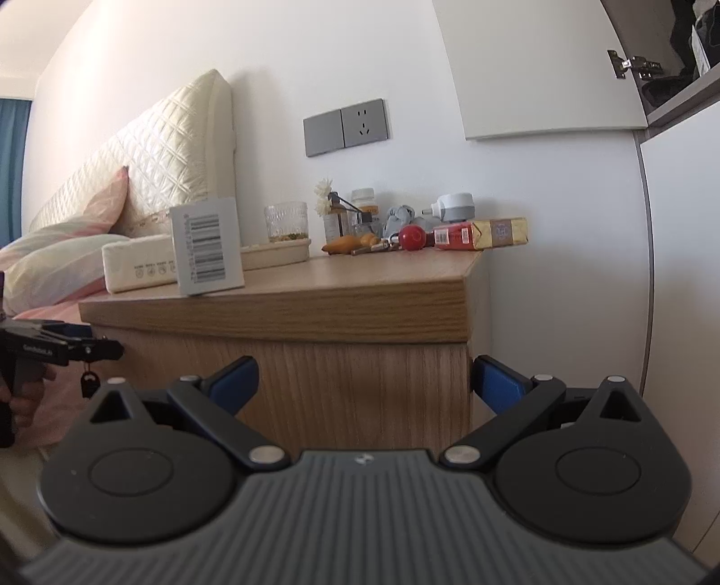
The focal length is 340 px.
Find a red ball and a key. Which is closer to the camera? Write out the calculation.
Red ball: at (412, 237), depth ~ 35.3 cm
Key: at (89, 383), depth ~ 23.7 cm
Comparison: 23.7 < 35.3
Closer to the camera: key
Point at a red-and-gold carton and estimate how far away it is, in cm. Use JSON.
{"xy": [479, 234], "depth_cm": 23.4}
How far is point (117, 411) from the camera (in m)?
0.07
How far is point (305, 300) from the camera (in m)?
0.14
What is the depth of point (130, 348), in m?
0.23
